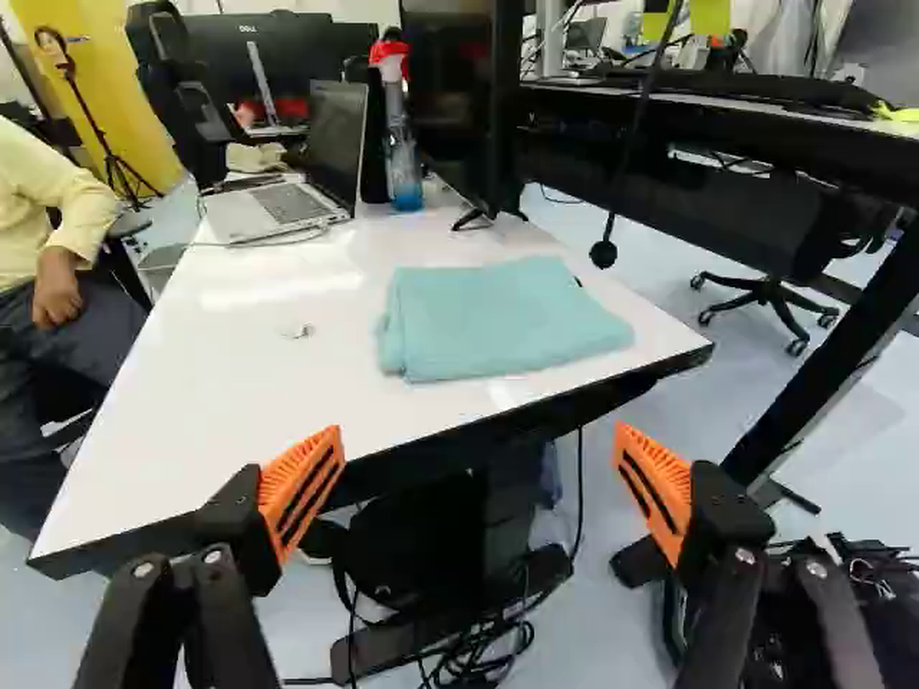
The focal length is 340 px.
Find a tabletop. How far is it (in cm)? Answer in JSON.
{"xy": [173, 429], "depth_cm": 27.4}
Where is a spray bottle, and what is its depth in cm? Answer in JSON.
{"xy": [402, 164], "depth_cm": 67.8}
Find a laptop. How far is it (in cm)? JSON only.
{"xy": [287, 203], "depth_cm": 72.0}
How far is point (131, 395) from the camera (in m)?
0.30
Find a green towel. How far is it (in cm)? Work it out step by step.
Location: (496, 317)
Opposite edges: (376, 328), (604, 308)
Size in the image = √((604 − 376)² + (328 − 308)²) = 229 px
Actual size ≈ 26.9 cm
Distance = focal length × actual size / size in the image = 340 × 26.9 / 229 = 39.9 cm
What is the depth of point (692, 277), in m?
2.01
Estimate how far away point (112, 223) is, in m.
0.82
